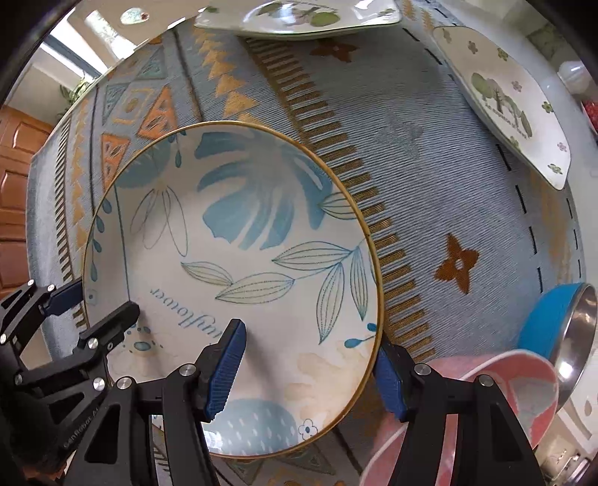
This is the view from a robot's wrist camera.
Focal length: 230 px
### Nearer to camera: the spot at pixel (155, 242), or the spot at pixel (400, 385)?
spot at pixel (400, 385)

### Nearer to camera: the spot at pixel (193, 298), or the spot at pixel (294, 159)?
spot at pixel (294, 159)

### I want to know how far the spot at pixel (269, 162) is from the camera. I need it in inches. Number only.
4.3

